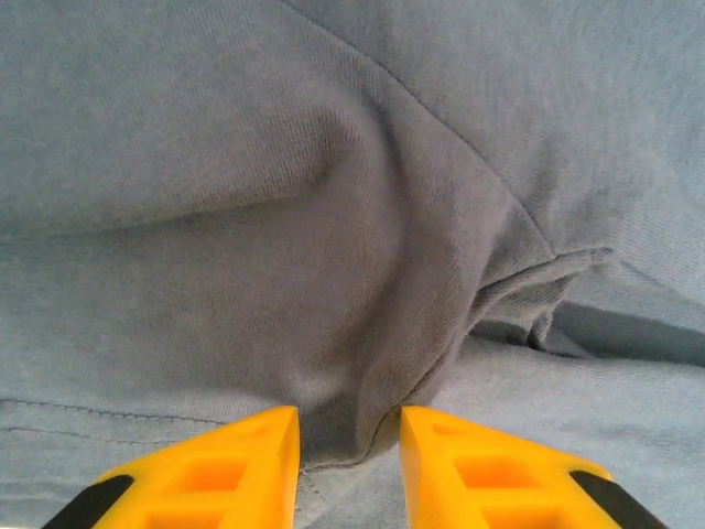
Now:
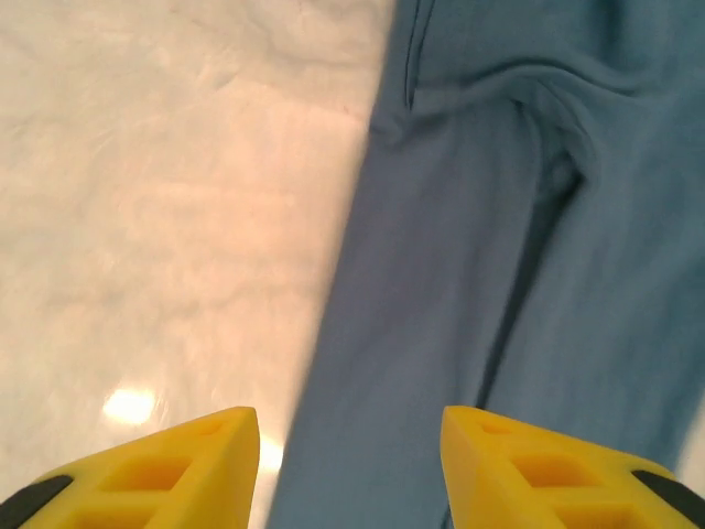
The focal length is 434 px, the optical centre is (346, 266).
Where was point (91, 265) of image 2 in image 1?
out of view
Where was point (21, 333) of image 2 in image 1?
out of view
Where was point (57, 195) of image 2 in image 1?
out of view
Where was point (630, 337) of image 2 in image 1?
out of view
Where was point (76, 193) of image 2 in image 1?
out of view
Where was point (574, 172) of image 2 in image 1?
out of view
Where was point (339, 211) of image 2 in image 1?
out of view
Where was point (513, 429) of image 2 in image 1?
on the gripper
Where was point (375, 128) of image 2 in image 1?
out of view
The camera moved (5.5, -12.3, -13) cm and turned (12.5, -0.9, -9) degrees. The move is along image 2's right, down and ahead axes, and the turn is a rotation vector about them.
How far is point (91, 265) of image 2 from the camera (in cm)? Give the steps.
Same point in image 1: out of view, so can't triangulate
Depth by eye: about 19.9 cm
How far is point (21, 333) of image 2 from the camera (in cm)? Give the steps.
Same point in image 1: out of view, so can't triangulate
Depth by eye: about 20.2 cm
